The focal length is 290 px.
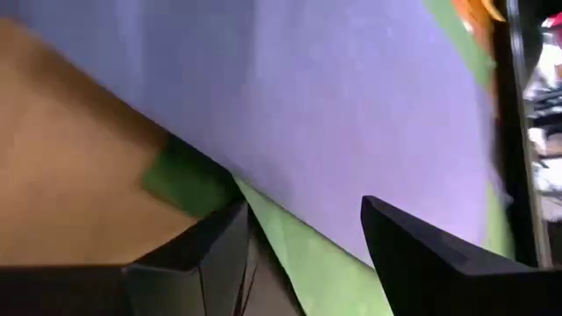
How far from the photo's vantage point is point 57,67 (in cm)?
8.6

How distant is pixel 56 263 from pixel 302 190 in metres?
0.091

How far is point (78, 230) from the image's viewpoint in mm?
82

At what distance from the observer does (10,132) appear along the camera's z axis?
3.06 inches

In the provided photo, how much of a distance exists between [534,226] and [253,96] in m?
0.307

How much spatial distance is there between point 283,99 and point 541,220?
11.75 inches

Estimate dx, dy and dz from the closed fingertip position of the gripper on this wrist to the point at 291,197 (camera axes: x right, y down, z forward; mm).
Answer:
(-6, -1, 17)

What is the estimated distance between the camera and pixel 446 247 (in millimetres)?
66

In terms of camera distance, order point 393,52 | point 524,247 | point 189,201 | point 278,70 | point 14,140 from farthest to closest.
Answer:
point 524,247
point 393,52
point 278,70
point 189,201
point 14,140

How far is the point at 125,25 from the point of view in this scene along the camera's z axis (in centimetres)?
9.7

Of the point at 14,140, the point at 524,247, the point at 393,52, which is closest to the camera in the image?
the point at 14,140

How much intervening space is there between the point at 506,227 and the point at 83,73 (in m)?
0.340

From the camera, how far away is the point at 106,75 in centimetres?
9.1

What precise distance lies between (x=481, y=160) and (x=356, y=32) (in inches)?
7.07

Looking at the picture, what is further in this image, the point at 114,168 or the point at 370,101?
the point at 370,101

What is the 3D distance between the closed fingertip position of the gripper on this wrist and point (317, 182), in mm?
30

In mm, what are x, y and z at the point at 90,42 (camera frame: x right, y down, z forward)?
(-61, -37, 90)

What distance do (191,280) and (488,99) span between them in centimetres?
34.9

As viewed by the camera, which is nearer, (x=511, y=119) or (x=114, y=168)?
(x=114, y=168)

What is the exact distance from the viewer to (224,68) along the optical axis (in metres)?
0.118

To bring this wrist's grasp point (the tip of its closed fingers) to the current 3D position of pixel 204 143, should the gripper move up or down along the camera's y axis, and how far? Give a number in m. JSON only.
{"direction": "up", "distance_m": 0.024}

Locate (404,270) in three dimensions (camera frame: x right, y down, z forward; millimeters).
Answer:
(33, 30, 76)

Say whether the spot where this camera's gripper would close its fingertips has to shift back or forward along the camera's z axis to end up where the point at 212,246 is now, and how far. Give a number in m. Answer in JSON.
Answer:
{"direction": "back", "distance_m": 0.045}

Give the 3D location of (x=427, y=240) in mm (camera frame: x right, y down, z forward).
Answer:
(36, 20, 69)

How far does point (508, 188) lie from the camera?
0.946 feet

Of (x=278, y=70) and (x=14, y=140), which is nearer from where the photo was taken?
(x=14, y=140)

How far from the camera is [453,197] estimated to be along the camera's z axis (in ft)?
0.704
